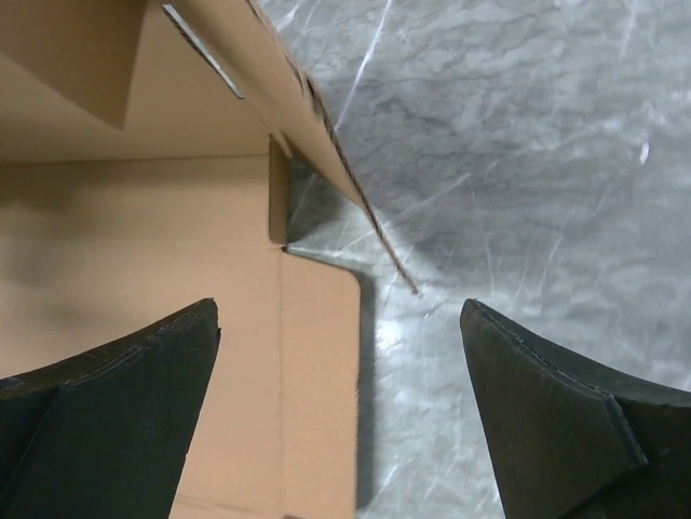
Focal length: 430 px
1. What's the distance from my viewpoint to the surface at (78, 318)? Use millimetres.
Its depth is about 315 millimetres.
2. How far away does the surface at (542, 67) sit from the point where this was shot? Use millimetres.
217 millimetres from the camera.
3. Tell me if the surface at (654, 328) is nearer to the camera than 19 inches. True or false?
true
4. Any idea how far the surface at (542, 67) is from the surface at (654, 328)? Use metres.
~0.143 metres
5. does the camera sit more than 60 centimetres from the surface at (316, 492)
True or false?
false
